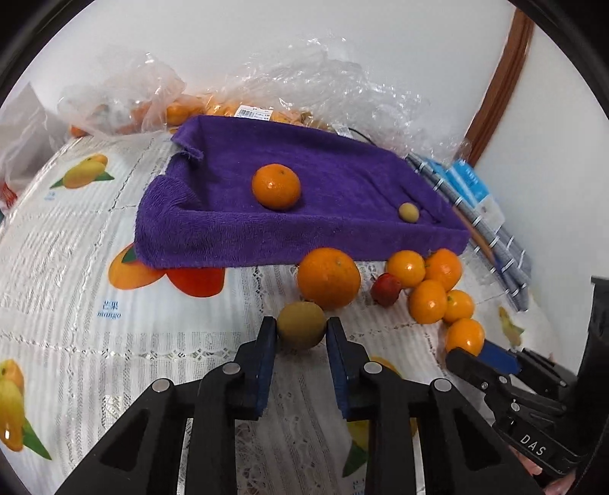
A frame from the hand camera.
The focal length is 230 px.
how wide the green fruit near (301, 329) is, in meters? 0.024 m
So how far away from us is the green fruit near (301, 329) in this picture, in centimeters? 10.8 cm
